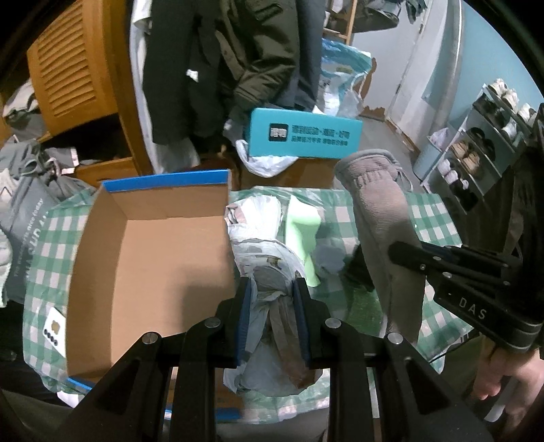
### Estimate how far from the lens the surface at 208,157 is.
0.821 metres.

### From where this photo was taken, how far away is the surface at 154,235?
0.338 metres.

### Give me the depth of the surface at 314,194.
0.415 metres.

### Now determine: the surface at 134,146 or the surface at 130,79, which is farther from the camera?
The surface at 134,146.

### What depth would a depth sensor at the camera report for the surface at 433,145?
0.949 metres.

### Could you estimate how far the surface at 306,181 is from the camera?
0.694 metres.

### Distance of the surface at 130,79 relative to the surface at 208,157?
0.479 metres.

